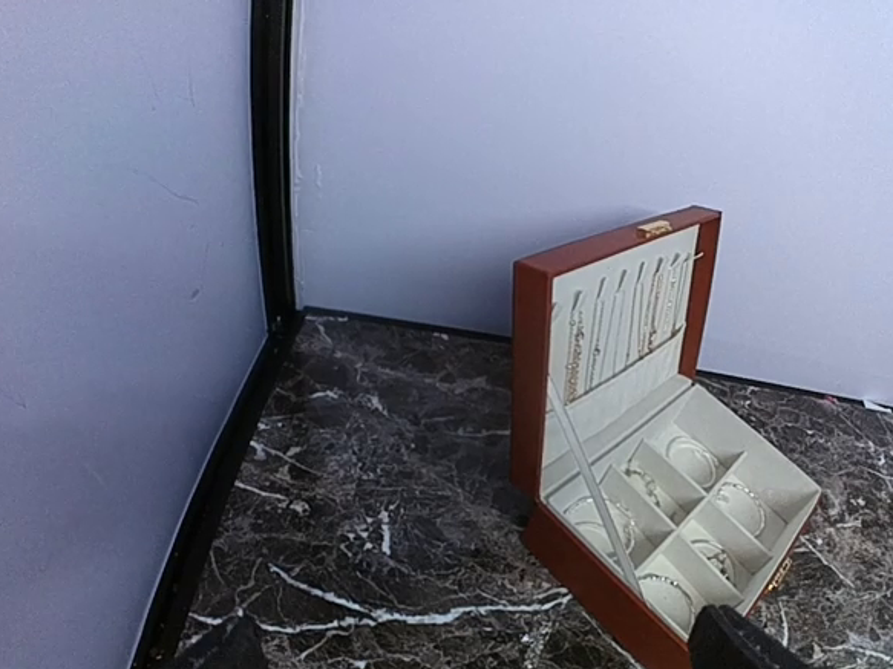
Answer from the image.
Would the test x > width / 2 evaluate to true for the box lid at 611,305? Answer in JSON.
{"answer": "yes"}

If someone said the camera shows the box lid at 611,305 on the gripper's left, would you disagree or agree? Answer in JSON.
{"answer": "disagree"}

